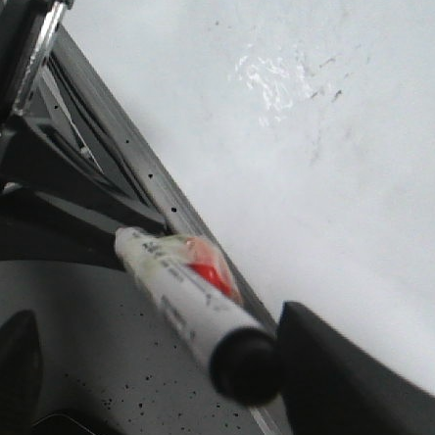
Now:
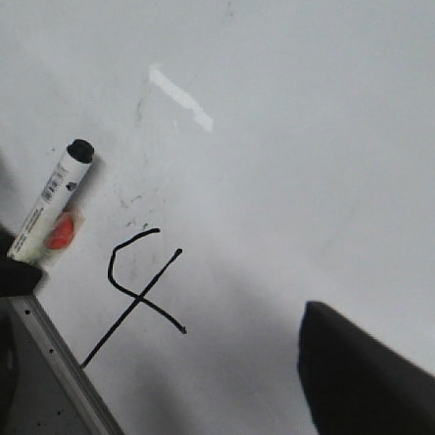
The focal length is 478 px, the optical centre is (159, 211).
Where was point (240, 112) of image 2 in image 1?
out of view
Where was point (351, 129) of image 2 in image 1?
out of view
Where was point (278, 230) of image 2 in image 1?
out of view
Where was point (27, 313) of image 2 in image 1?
[174, 211]
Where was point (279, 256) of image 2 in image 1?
out of view
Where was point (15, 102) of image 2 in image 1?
out of view
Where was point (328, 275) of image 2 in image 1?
out of view
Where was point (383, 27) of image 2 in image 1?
out of view
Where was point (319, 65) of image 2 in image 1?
out of view
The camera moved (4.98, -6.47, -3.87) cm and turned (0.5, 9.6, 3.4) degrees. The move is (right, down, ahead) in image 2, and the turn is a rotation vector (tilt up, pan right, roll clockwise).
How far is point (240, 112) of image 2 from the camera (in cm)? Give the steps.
Same point in image 1: out of view, so can't triangulate
Estimated depth ≈ 24.3 cm
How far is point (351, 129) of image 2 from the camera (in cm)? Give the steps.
Same point in image 1: out of view, so can't triangulate
Estimated depth ≈ 21.4 cm
